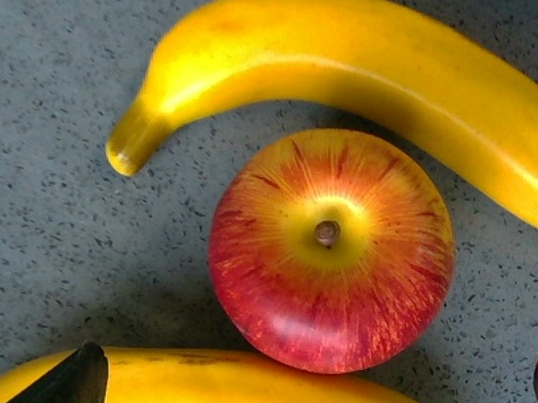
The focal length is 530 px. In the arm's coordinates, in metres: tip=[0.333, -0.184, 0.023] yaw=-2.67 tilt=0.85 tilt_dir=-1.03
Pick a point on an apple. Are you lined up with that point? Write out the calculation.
Apple: pixel (331, 235)
Where the gripper would land if lowered vertically: (308, 386)
Error right in the picture ≈ 0.005 m
Error up in the picture ≈ 0.037 m
Picture right, in the arm's axes = (cos(yaw), sin(yaw)) = (cos(-2.67), sin(-2.67)) = (-0.891, -0.454)
Picture up, in the arm's axes = (-sin(yaw), cos(yaw)) = (0.454, -0.891)
Move = error right × picture right + error up × picture up = 0.005 × (-0.891, -0.454) + 0.037 × (0.454, -0.891) = (0.012, -0.035) m
Target = tip + move = (0.333, -0.184) + (0.012, -0.035) = (0.345, -0.219) m
Distance to move = √(0.012² + (-0.035)²) = 0.037 m
Lined up (within 0.02 m)? 0.037 ≥ 0.02, so no
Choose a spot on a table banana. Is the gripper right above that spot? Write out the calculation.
Table banana: pixel (349, 50)
Where the gripper would land if lowered vertically: (308, 386)
Error right in the picture ≈ 0.015 m
Error up in the picture ≈ 0.116 m
Picture right, in the arm's axes = (cos(yaw), sin(yaw)) = (cos(-2.67), sin(-2.67)) = (-0.891, -0.454)
Picture up, in the arm's axes = (-sin(yaw), cos(yaw)) = (0.454, -0.891)
Move = error right × picture right + error up × picture up = 0.015 × (-0.891, -0.454) + 0.116 × (0.454, -0.891) = (0.039, -0.110) m
Target = tip + move = (0.333, -0.184) + (0.039, -0.110) = (0.372, -0.294) m
Distance to move = √(0.039² + (-0.110)²) = 0.117 m
Lined up (within 0.02 m)? 0.117 ≥ 0.02, so no
